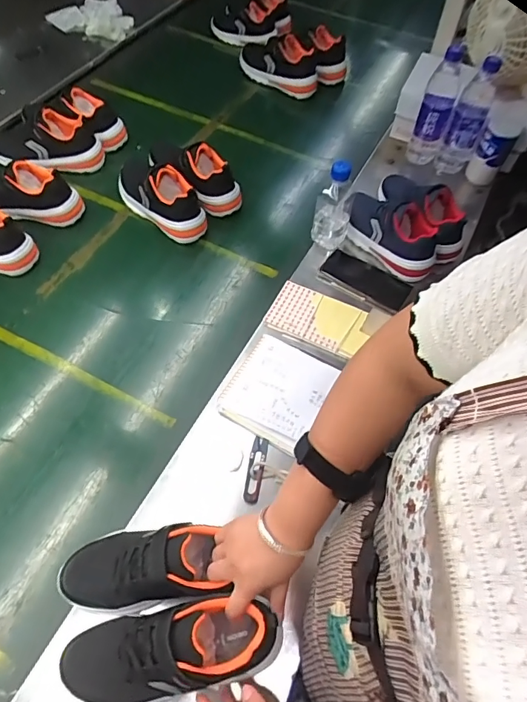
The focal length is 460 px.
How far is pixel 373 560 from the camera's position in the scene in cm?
35.2

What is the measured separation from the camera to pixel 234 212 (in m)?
1.00

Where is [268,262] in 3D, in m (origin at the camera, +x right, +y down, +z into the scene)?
(0.013, -0.230, 1.182)

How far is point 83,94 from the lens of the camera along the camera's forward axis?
106.1cm

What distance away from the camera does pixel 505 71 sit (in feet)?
3.06

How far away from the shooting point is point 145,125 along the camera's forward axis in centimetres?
128.6

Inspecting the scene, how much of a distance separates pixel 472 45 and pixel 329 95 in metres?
0.67

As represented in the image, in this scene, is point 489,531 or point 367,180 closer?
point 489,531

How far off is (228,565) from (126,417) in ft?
1.08

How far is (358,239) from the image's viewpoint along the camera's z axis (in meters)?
0.91

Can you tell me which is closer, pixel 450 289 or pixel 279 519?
pixel 450 289

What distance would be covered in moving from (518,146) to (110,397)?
3.364 ft

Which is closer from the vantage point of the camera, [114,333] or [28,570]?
[28,570]

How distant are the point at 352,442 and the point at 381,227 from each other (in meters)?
0.55

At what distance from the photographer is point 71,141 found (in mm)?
990

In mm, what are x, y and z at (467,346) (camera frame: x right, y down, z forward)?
(142, -3, 319)

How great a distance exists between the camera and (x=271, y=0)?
1.59 m

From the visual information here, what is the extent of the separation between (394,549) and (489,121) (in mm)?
1010

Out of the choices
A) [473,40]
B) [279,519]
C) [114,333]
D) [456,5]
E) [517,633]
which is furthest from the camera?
[456,5]

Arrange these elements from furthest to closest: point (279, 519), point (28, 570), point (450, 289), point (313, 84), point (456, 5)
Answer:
point (313, 84) → point (456, 5) → point (28, 570) → point (279, 519) → point (450, 289)

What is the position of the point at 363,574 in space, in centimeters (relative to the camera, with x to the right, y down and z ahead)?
(7.9, 17.7, 36.1)

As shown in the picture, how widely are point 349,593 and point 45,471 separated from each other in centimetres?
49.1

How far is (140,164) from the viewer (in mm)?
1125
